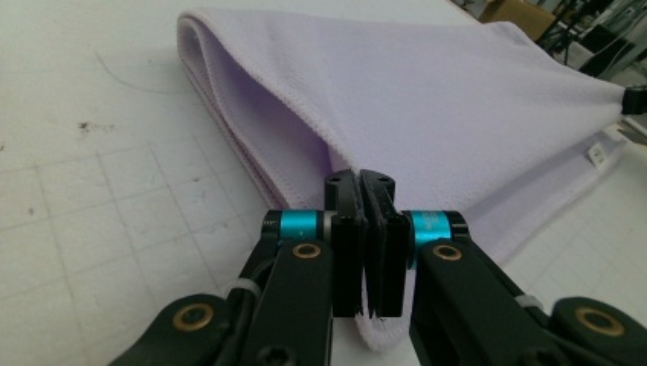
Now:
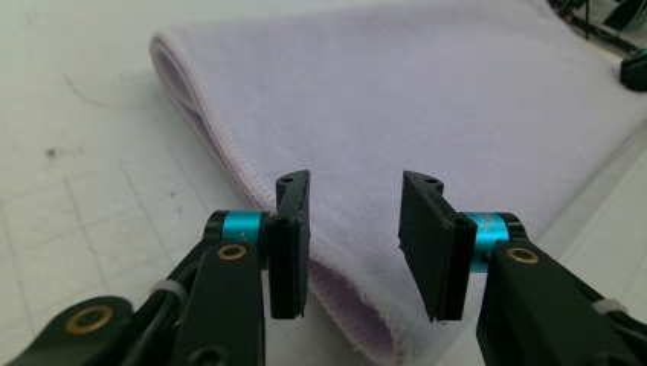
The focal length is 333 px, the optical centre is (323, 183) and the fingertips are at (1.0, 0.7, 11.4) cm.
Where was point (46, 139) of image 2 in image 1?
[79, 112]
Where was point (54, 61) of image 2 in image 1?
[85, 37]
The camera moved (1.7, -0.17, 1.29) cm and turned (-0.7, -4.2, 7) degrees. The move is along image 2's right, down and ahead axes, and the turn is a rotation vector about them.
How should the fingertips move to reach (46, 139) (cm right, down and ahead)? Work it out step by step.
Match in image 1: (79, 112)
Lens distortion: small
With the camera's turn undone = (79, 112) rotated by (0.7, 4.2, -7) degrees = (108, 139)
Shift in x = 108 - 46 = 62 px
Pixels from centre = 108 - 323 = -215 px
Depth = (focal length * move right - pixels from centre * move ahead) / shift = (333 * 1.7 - (-215) * 1.29) / 62 = (566.1 - (-277.35)) / 62 = 843.45 / 62 = 13.6 cm
Right of the camera: about -11.5 cm
Down from the camera: about -1.8 cm
From the fingertips = (right, down, depth) - fingertips = (-11.5, -1.8, 13.6) - (1.0, 0.7, 11.4) = (-12.5, -2.5, 2.2) cm
Would closing now pinch that exact spot? no
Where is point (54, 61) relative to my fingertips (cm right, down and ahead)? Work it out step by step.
Match in image 1: (85, 37)
Lens distortion: small
With the camera's turn undone = (85, 37) rotated by (0.7, 4.2, -7) degrees = (104, 67)
Shift in x = 104 - 54 = 50 px
Pixels from centre = 104 - 323 = -219 px
Depth = (focal length * move right - pixels from centre * move ahead) / shift = (333 * 1.7 - (-219) * 1.29) / 50 = (566.1 - (-282.51)) / 50 = 848.61 / 50 = 17.0 cm
Right of the camera: about -14.0 cm
Down from the camera: about -6.3 cm
From the fingertips = (right, down, depth) - fingertips = (-14.0, -6.3, 17.0) - (1.0, 0.7, 11.4) = (-15.0, -7.0, 5.6) cm
Would closing now pinch that exact spot? no
